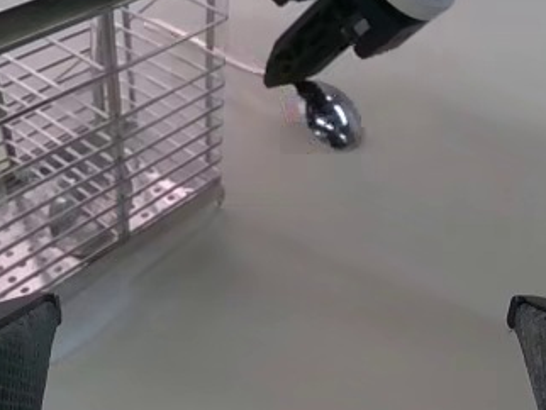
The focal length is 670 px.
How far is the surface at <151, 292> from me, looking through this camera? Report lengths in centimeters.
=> Roughly 29.1 cm.
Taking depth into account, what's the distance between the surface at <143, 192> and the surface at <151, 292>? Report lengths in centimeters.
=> Roughly 5.8 cm.
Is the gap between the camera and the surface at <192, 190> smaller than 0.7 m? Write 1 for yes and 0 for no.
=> 1
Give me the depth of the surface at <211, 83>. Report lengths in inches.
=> Roughly 11.4 in.
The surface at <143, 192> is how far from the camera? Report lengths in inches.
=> Roughly 12.9 in.
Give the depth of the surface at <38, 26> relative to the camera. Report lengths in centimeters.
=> Roughly 22.1 cm.
